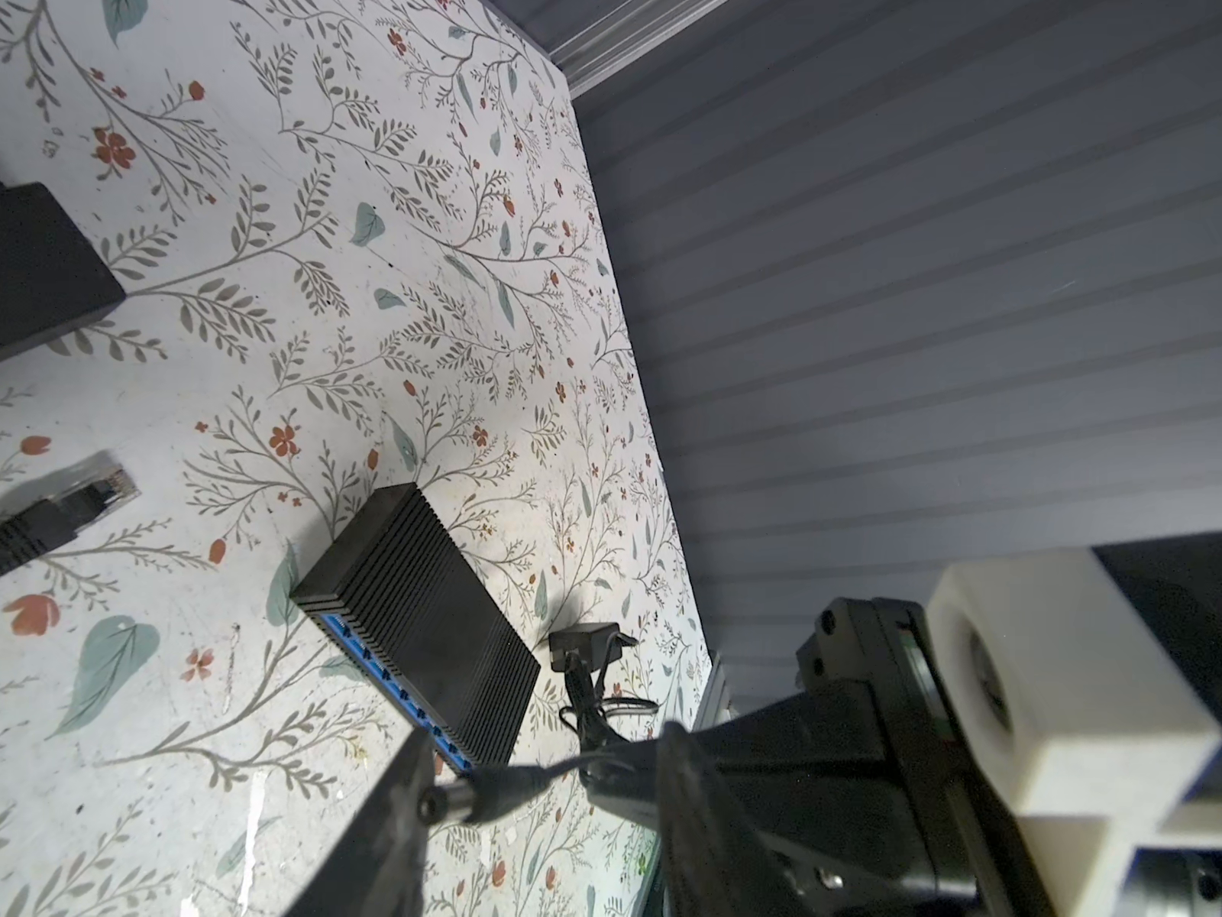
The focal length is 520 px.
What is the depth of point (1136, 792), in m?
0.075
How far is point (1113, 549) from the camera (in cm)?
8.4
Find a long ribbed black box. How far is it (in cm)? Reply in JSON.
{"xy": [395, 597], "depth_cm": 23.0}
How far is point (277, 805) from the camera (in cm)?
19.8
